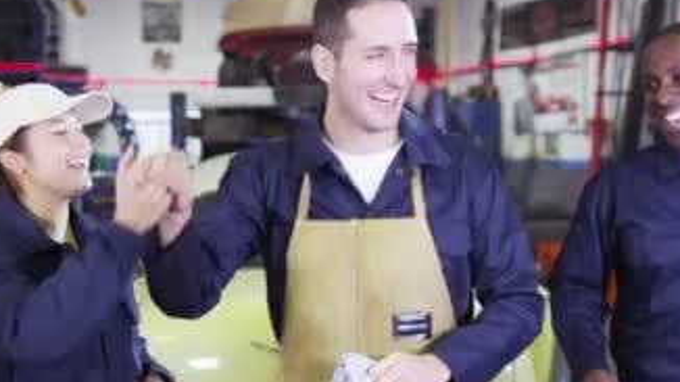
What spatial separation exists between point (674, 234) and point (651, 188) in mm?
129

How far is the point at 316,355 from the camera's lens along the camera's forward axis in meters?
2.13

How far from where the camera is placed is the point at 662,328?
2.51m

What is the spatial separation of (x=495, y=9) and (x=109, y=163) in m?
6.83

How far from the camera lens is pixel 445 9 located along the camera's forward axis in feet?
58.2

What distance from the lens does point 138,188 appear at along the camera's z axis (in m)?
2.02

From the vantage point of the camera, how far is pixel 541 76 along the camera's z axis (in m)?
13.9

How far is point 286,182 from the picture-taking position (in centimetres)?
220

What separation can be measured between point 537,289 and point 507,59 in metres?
13.3

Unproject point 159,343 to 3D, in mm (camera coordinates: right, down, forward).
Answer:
(-666, 562, 3880)

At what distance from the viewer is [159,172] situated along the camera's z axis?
6.67 feet

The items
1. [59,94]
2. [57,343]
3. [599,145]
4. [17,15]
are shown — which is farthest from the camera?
[17,15]

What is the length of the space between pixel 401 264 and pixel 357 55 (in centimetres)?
42

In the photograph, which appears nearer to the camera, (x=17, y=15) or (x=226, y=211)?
(x=226, y=211)

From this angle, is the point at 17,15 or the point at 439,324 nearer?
the point at 439,324

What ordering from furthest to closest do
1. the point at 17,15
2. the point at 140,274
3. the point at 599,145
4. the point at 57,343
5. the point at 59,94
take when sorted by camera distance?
the point at 17,15 > the point at 599,145 > the point at 140,274 > the point at 59,94 > the point at 57,343

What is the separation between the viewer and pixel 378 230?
2126 mm

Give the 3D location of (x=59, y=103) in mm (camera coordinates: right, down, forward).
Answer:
(-635, -198, 2386)

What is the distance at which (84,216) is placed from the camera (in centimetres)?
259

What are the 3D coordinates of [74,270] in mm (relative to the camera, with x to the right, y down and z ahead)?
(-505, 150, 1994)

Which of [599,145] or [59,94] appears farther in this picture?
[599,145]

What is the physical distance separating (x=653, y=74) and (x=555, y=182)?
33.8ft

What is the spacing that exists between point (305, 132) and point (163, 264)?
0.41 metres
